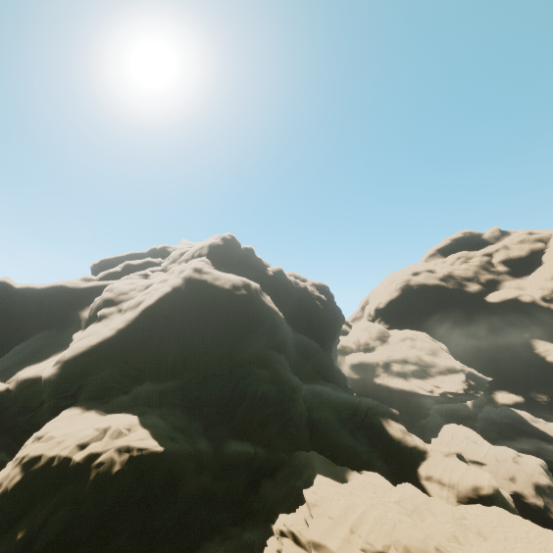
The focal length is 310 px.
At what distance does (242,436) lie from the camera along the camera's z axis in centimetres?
2659

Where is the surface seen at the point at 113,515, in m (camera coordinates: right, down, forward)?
(-8.76, 12.82, 16.17)

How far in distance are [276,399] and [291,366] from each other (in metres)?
13.6

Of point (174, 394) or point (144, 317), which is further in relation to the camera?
point (144, 317)

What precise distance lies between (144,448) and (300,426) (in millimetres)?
16445

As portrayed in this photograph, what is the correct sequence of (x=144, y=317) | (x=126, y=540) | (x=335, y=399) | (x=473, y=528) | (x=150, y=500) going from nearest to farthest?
1. (x=126, y=540)
2. (x=150, y=500)
3. (x=473, y=528)
4. (x=144, y=317)
5. (x=335, y=399)

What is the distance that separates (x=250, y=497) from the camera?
22013mm

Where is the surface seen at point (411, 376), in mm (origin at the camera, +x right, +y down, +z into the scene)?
(30231, 22712, 72035)

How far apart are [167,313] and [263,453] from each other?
54.9ft

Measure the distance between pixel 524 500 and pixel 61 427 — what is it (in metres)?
52.8

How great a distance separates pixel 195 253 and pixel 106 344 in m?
20.8

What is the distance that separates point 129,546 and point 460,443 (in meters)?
52.3

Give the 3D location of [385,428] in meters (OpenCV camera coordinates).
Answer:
(12.42, 17.57, 36.29)

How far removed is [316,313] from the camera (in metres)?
55.8

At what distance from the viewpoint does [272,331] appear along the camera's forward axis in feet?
126

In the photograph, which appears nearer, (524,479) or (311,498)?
(311,498)

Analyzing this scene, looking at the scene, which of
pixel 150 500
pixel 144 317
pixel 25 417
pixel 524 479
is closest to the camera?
pixel 150 500

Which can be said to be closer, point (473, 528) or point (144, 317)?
point (473, 528)

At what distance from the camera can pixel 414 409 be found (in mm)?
70487

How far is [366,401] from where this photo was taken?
39.7 m

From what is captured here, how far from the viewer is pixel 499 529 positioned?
20738 millimetres

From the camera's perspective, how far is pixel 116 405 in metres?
23.5

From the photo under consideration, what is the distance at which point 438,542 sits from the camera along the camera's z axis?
13930mm
